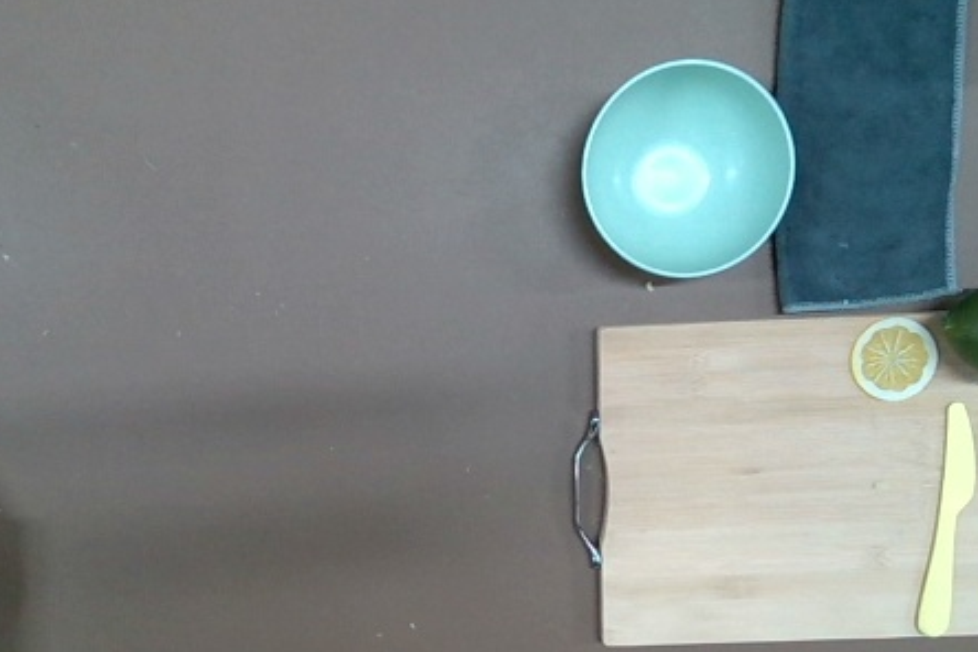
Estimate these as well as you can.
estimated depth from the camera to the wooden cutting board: 611 mm
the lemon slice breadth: 59 mm
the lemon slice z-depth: 588 mm
